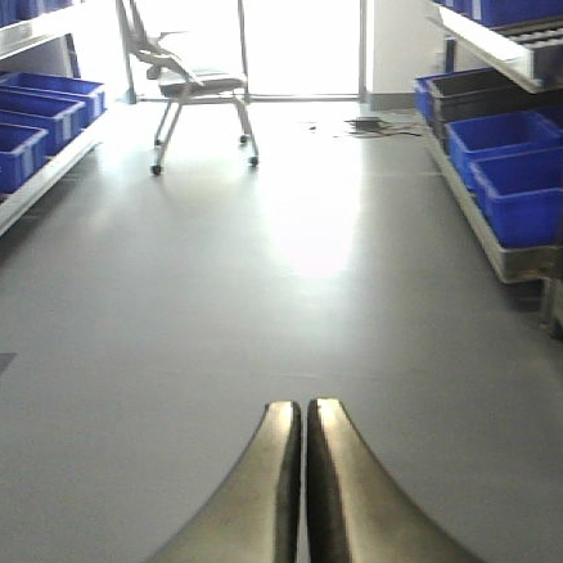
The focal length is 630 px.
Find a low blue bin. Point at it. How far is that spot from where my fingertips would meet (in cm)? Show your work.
Where the fingertips would meet: at (301, 446), depth ≈ 12.0 cm
Low blue bin: at (519, 131), depth ≈ 252.6 cm
Ahead = object depth - fingertip depth = 252.6 - 12.0 = 240.6 cm
Right of the fingertips ≈ 86.6 cm
Down from the fingertips ≈ -64.9 cm
Distance = √(ahead² + right² + down²) = √(240.6² + 86.6² + (-64.9)²) = 263.8 cm
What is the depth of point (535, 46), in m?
1.643
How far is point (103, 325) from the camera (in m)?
1.978
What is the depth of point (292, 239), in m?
2.511
